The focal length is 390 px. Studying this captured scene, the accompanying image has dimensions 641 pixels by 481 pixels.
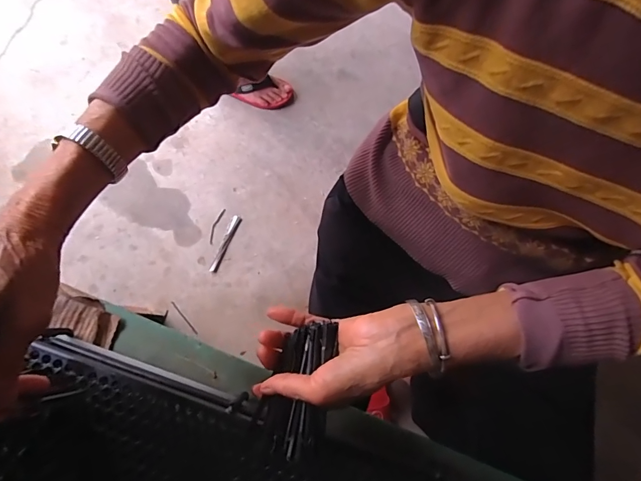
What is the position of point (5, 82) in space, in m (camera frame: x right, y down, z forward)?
(-1.003, -0.503, 1.233)

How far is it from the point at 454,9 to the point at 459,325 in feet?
0.706

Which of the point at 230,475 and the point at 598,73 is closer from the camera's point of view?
the point at 598,73

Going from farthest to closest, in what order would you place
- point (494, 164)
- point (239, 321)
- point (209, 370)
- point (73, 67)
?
point (73, 67)
point (239, 321)
point (209, 370)
point (494, 164)

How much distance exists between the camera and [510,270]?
41.2cm

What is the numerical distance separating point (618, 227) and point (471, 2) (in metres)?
0.209

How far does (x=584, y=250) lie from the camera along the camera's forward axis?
37.5 centimetres

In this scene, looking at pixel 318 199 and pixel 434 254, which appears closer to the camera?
pixel 434 254

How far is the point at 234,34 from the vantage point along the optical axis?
0.308 metres

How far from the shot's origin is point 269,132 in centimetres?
117.7

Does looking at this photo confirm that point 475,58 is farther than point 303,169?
No

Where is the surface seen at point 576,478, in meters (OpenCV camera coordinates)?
(0.305, 0.284, 0.460)

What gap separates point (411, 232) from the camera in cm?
45.3

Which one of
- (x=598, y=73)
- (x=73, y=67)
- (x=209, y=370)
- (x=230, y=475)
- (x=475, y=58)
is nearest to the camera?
(x=598, y=73)

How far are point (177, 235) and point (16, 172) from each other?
21.35 inches

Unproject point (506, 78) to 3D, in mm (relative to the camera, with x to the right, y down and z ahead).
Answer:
(111, -96, 230)

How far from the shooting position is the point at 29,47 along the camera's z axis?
125.5cm

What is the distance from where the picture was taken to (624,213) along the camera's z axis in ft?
0.915

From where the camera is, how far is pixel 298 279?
1079mm

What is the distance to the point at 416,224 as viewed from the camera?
1.447 ft

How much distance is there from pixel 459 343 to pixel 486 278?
0.154 meters

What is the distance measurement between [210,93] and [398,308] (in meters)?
0.266

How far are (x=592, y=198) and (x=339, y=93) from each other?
99.8cm
